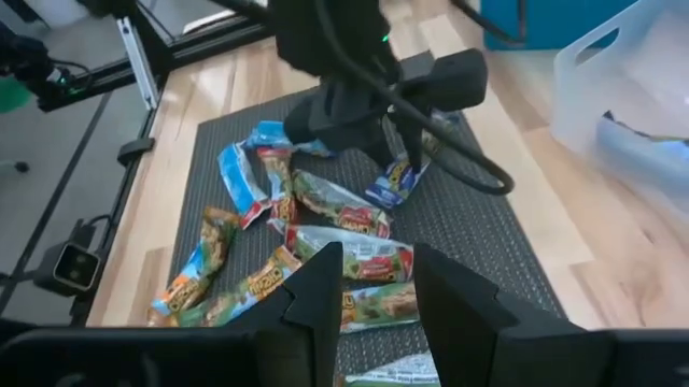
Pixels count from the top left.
Which way should you move, and how far in each direction, so you point directly at the teal bin at <561, 19>?
0.23 meters right; 0.10 meters up
Determine if the end effector, advanced 0.2 meters along its pointing direction, would still be short of the teal bin at <561, 19>. (Y/N)
Y
